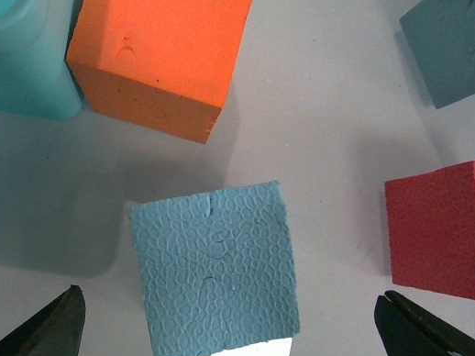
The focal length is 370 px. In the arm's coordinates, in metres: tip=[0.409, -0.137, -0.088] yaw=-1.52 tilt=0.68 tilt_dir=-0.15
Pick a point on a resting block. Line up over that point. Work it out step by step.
Resting block: at (215, 251)
Going straight down, the gripper lands at: (205, 295)
Gap right in the picture ≈ 0.003 m
Gap up in the picture ≈ 0.015 m
Picture right, in the arm's axes = (cos(yaw), sin(yaw)) = (cos(-1.52), sin(-1.52)) = (0.051, -0.999)
Picture up, in the arm's axes = (-sin(yaw), cos(yaw)) = (0.999, 0.051)
Move = gap right · picture right + gap up · picture up = 0.003 · (0.051, -0.999) + 0.015 · (0.999, 0.051) = (0.015, -0.002) m
Goal = tip + move = (0.409, -0.137) + (0.015, -0.002) = (0.424, -0.139) m
Length of the move = √(0.015² + (-0.002)²) = 0.015 m
Already lined up (within 0.02 m)? 0.015 < 0.02, so yes
